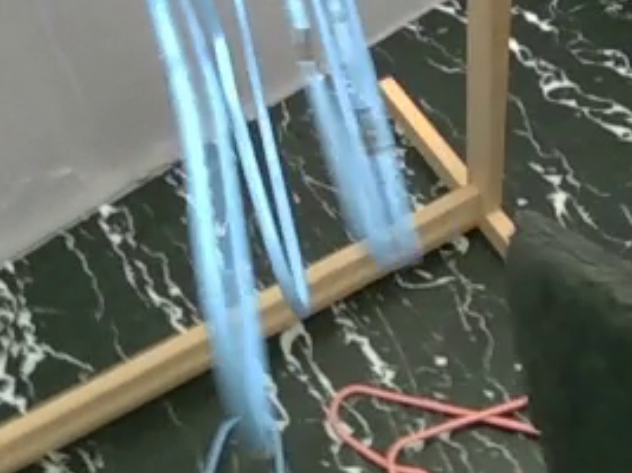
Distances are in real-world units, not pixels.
**Question:** How far apart, point to point, are pixel (55, 192) and pixel (81, 22)?
**Answer:** About 152 millimeters.

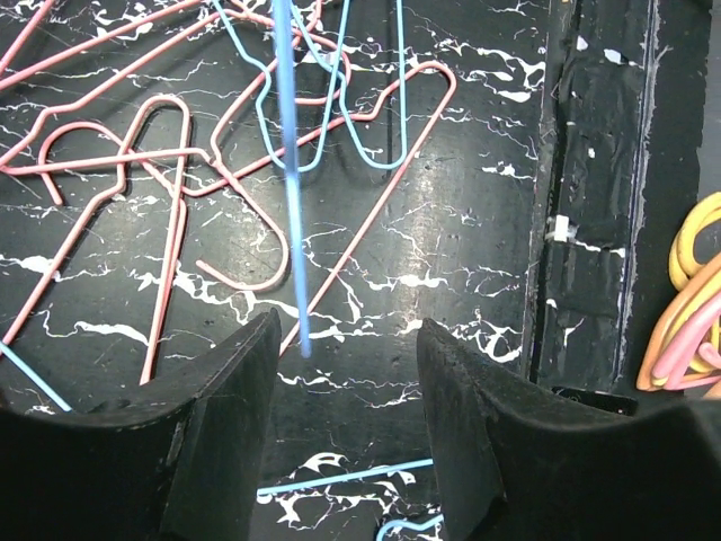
**Question:** How far apart, point to point, are pixel (166, 512) and pixel (432, 94)?
**Answer:** About 342 millimeters.

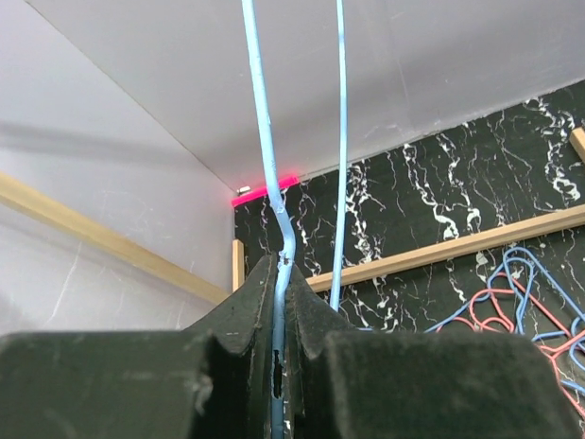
**Question:** How far apart, point to point, are pixel (154, 90) and pixel (161, 224)?
**Answer:** About 220 millimeters.

